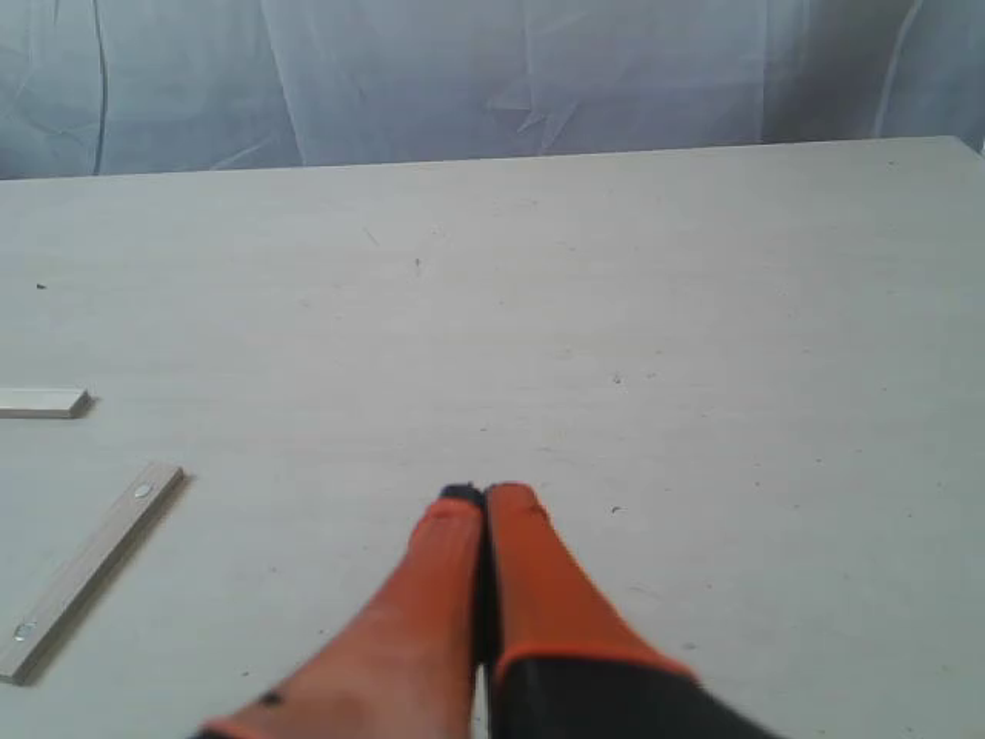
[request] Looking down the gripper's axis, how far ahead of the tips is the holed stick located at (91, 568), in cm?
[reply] Roughly 17.5 cm.
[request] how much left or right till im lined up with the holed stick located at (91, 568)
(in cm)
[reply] Left: 16.9 cm.
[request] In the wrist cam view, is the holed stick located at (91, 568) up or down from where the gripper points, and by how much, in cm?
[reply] Down: 13.7 cm.
